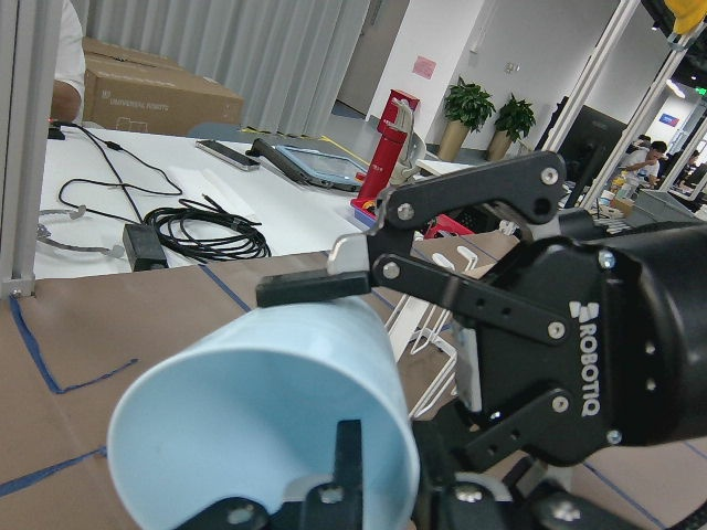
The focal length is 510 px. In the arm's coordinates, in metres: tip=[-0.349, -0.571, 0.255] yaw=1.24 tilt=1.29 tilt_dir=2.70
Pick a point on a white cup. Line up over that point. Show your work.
White cup: pixel (232, 419)
Going straight down, the gripper lands at: (396, 450)
Error right in the image ≈ -0.051 m
Error up in the image ≈ 0.024 m
Image right, in the arm's axes = (cos(yaw), sin(yaw)) = (cos(1.24), sin(1.24)) = (0.325, 0.946)
Image up, in the arm's axes = (-sin(yaw), cos(yaw)) = (-0.946, 0.325)
Move = error right * image right + error up * image up = -0.051 * (0.325, 0.946) + 0.024 * (-0.946, 0.325) = (-0.039, -0.040) m
New position = tip + move = (-0.349, -0.571) + (-0.039, -0.040) = (-0.388, -0.611) m
Length of the move = sqrt((-0.039)^2 + (-0.040)^2) = 0.056 m
Lined up already (within 0.02 m)? 0.056 >= 0.02, so no
